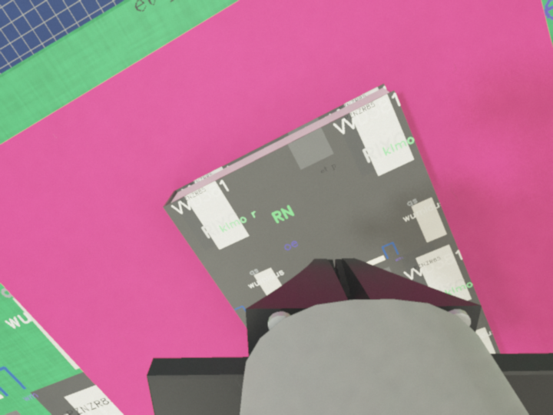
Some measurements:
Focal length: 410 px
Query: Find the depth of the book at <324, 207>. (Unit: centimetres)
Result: approximately 26.6 cm
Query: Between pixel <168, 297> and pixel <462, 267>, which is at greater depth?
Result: pixel <168, 297>
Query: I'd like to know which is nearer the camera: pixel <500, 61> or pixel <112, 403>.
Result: pixel <500, 61>
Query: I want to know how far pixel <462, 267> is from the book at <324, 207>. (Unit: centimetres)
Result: approximately 10.5 cm
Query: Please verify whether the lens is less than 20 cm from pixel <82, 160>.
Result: no
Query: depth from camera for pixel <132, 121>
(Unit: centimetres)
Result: approximately 27.6 cm
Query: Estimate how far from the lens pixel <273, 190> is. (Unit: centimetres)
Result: approximately 26.2 cm
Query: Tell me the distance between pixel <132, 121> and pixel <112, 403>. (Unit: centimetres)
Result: approximately 26.8 cm
